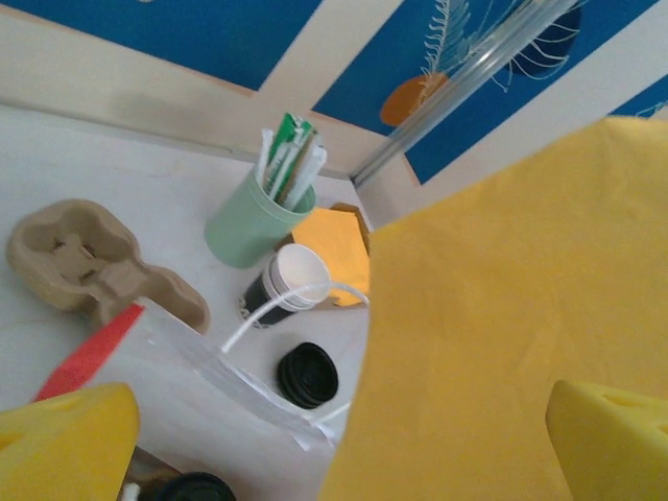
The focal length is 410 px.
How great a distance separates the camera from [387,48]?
73.7 centimetres

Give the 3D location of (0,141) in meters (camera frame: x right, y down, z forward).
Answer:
(-0.421, -0.137, 0.511)

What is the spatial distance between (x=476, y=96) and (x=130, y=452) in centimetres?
93.5

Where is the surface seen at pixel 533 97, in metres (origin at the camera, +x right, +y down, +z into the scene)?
(0.390, -0.298, 0.798)

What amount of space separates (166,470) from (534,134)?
0.814m

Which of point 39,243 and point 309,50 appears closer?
point 39,243

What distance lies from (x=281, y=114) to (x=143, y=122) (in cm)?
24.6

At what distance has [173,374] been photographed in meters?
0.308

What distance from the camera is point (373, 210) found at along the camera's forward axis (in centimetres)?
106.4

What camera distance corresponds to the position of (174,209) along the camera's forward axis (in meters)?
0.632

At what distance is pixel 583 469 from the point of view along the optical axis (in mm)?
82

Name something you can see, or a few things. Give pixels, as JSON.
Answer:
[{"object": "sheet", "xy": [491, 334]}]

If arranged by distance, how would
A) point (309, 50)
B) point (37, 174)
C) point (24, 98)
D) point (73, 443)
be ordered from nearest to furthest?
point (73, 443) → point (37, 174) → point (24, 98) → point (309, 50)

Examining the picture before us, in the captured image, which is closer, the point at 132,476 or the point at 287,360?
the point at 132,476

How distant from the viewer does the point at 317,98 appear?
0.786 meters

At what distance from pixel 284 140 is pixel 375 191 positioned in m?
0.522

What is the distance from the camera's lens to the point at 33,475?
0.065 m

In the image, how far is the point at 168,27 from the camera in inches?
21.84
